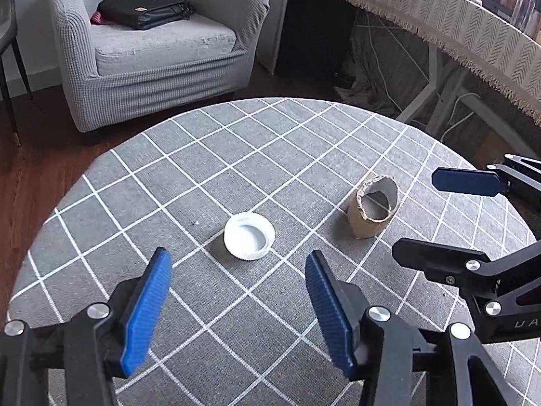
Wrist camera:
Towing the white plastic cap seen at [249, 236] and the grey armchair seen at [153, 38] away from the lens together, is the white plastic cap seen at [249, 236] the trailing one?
yes
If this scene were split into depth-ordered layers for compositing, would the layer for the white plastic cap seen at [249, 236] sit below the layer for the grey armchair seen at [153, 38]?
no
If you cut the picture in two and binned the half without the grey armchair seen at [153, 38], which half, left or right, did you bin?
right
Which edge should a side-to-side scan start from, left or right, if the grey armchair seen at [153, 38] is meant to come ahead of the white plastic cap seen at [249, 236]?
left
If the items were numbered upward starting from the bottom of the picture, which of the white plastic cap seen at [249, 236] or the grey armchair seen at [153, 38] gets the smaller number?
the white plastic cap
